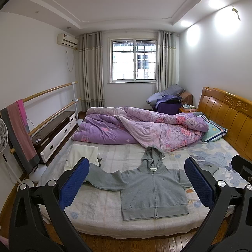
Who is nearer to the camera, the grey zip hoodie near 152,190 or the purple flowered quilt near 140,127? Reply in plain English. Checking the grey zip hoodie near 152,190 against the purple flowered quilt near 140,127, the one with less depth is the grey zip hoodie.
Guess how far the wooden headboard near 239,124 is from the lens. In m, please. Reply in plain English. In camera coordinates, the wooden headboard near 239,124 has a depth of 0.89 metres.
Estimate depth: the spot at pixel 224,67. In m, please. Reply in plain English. The spot at pixel 224,67 has a depth from the camera of 1.16 metres.
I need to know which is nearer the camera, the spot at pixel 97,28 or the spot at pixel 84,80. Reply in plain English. Between the spot at pixel 97,28 and the spot at pixel 84,80, the one that comes first in depth is the spot at pixel 97,28.
